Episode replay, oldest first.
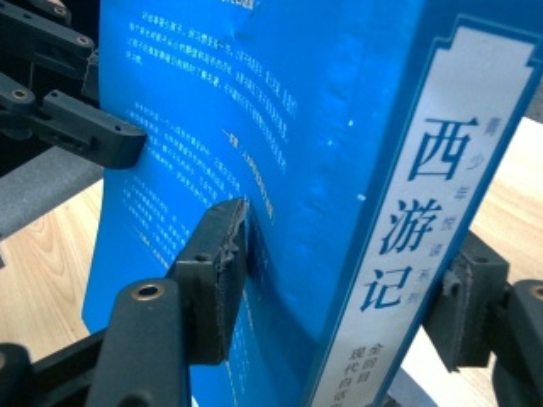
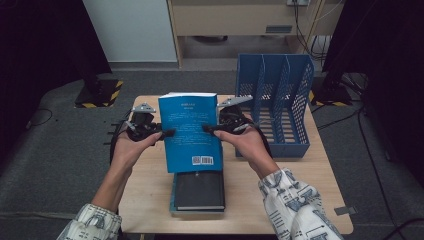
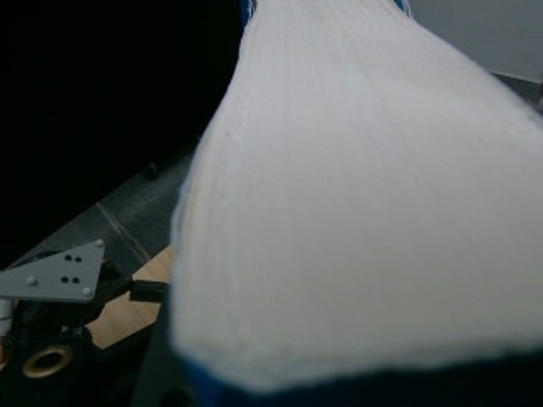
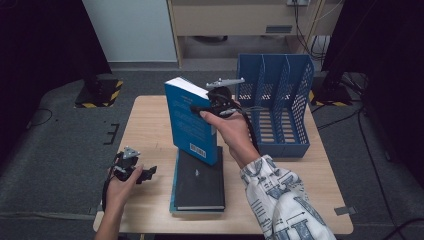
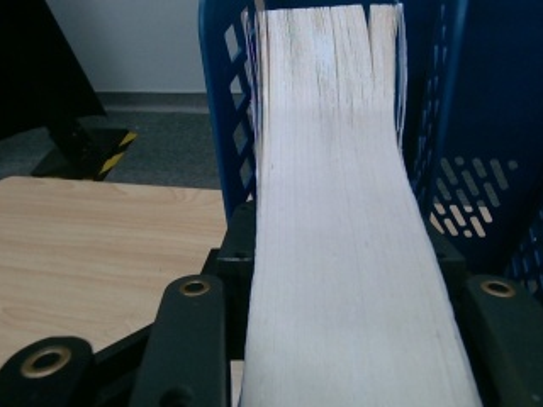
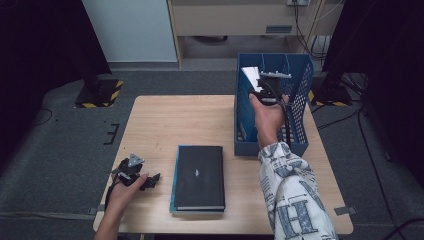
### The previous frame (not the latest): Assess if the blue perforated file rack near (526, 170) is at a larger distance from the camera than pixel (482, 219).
nope

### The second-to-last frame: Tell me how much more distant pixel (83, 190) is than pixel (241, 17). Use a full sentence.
The range offset of pixel (83, 190) beyond pixel (241, 17) is 13.4 inches.

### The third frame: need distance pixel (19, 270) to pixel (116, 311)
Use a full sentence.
The straight-line distance between pixel (19, 270) and pixel (116, 311) is 7.9 inches.

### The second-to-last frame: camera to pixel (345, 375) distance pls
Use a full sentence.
From the lens, pixel (345, 375) is about 2.4 inches away.

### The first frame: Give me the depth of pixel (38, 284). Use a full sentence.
The image puts pixel (38, 284) at a depth of 14.9 inches.

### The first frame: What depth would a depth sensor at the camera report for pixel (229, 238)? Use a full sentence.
Measured from the camera, pixel (229, 238) is 3.2 inches away.

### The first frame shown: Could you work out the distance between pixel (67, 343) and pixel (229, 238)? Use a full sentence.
Going straight from pixel (67, 343) to pixel (229, 238) covers 12.8 inches.

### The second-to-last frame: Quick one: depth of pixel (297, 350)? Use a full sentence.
Pixel (297, 350) has a depth from the camera of 2.6 inches.

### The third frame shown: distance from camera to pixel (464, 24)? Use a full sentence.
The range from the camera to pixel (464, 24) is 52.4 inches.

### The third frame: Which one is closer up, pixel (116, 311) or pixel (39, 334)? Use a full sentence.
Of pixel (116, 311) and pixel (39, 334), the one in front from the camera's view is pixel (39, 334).

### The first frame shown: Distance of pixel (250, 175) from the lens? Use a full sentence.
Pixel (250, 175) is at a depth of 3.7 inches.

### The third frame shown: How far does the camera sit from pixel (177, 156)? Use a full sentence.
The estimated depth of pixel (177, 156) from the camera is 66.2 inches.

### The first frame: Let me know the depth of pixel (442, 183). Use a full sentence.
The scene depth at pixel (442, 183) is 2.4 inches.

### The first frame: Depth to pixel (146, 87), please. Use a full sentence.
In camera coordinates, pixel (146, 87) has a depth of 6.3 inches.

